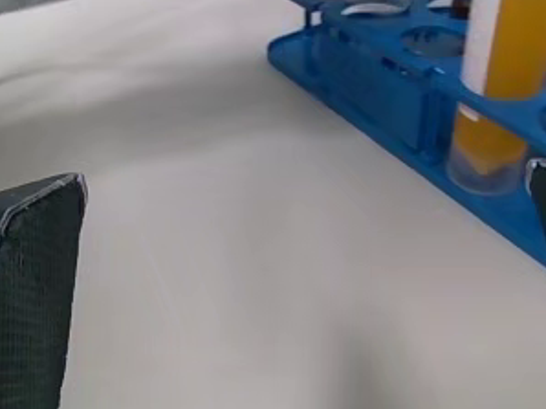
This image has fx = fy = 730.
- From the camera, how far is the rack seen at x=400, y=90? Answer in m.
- 0.272 meters
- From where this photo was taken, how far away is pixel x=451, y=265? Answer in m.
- 0.244 meters
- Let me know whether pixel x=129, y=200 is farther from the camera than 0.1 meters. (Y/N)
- Y
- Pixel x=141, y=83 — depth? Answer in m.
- 0.336 meters
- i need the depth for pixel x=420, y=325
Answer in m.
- 0.224 meters
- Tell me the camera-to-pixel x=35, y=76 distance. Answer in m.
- 0.345 meters
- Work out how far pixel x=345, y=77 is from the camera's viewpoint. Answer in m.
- 0.305 meters
